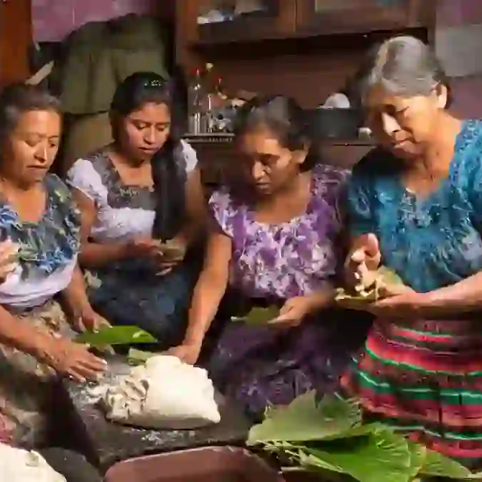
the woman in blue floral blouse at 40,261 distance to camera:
3.31 meters
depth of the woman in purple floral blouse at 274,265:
3.29 meters
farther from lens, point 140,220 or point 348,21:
point 348,21
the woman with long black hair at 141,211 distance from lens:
3.75 meters
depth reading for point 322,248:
3.26 meters
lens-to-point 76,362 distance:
3.07 meters
